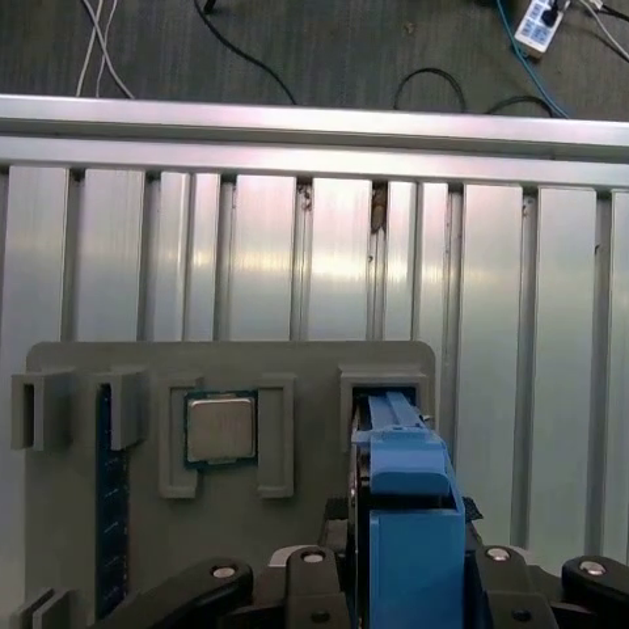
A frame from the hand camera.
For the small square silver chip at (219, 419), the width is 32 mm.
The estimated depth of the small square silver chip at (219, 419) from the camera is 253 mm.
